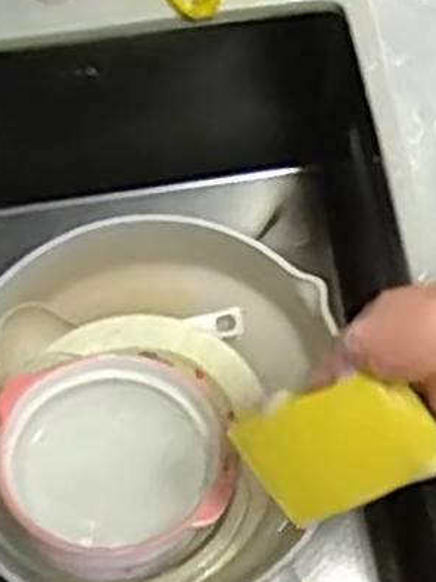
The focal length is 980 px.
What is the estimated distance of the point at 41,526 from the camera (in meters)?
0.651

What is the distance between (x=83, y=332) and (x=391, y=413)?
0.344 metres

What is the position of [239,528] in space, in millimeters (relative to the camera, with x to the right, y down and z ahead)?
(15, 158, 661)

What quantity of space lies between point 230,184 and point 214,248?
0.110 metres

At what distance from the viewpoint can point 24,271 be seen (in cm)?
74.9

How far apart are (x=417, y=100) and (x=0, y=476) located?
1.194 feet

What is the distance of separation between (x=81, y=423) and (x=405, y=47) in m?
0.338

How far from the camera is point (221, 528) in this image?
656 mm

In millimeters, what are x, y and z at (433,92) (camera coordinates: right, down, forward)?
(140, -129, 624)

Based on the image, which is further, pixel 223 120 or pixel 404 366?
pixel 223 120

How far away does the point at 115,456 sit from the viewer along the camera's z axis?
0.698 m

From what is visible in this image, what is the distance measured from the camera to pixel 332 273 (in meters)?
0.868

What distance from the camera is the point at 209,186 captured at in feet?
2.762

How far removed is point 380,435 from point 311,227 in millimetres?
387

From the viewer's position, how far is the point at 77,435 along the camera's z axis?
2.257 feet

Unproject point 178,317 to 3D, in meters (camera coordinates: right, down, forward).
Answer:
(-0.030, 0.021, 0.779)

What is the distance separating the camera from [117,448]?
0.699 meters

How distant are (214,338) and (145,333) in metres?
0.054

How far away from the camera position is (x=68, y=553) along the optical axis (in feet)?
2.087
